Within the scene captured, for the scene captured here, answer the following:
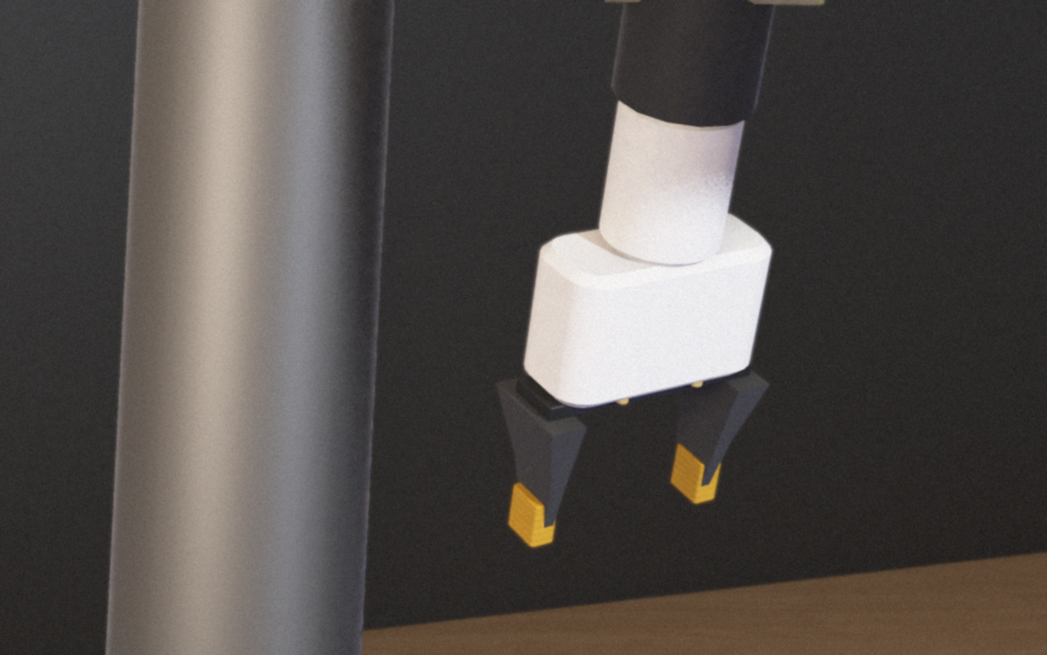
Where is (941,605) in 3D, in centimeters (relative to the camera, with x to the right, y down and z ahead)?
(84.8, 56.4, 435.9)

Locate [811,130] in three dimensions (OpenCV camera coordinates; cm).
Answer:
(58.4, -39.9, 435.0)

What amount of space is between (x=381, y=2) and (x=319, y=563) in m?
0.11

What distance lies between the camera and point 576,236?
0.78 m

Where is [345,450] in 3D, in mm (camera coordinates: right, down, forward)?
(-35, 24, 422)

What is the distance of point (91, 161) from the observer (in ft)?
12.52

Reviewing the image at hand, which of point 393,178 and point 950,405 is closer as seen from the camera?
point 393,178

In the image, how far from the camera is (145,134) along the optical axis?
1.379 ft

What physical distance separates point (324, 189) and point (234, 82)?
0.03 meters

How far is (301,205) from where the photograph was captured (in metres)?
0.41

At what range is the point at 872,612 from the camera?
430.7cm

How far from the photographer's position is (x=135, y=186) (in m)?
0.42

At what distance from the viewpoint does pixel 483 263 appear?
4131 millimetres

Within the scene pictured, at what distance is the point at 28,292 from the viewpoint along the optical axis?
3814mm

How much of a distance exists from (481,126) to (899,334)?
1.05m

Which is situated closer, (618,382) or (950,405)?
(618,382)

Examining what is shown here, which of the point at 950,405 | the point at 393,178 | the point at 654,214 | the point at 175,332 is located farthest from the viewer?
the point at 950,405

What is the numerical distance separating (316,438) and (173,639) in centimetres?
4.7

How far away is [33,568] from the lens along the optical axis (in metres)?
3.90

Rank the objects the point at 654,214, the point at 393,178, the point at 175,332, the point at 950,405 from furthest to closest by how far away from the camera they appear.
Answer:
the point at 950,405, the point at 393,178, the point at 654,214, the point at 175,332

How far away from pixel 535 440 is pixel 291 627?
375 mm

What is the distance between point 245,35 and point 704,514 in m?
4.04

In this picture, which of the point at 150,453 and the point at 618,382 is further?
the point at 618,382
